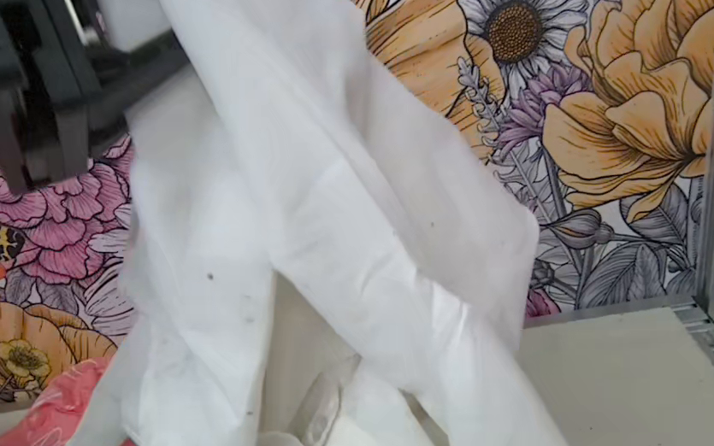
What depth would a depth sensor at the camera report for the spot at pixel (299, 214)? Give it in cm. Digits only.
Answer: 19.7
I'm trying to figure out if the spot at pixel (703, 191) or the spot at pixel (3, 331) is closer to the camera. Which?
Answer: spot at pixel (703, 191)
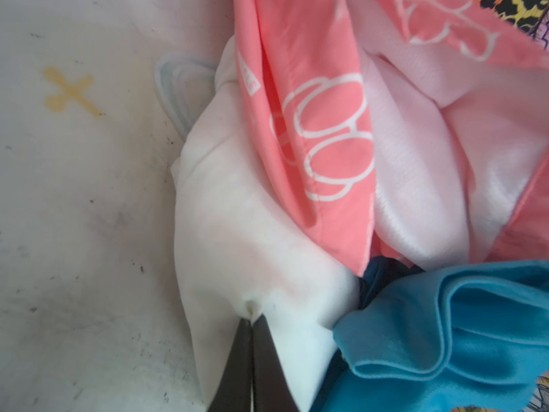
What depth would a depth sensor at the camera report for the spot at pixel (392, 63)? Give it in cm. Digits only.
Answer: 13.8
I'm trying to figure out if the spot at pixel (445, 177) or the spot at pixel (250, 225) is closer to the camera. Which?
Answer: spot at pixel (250, 225)
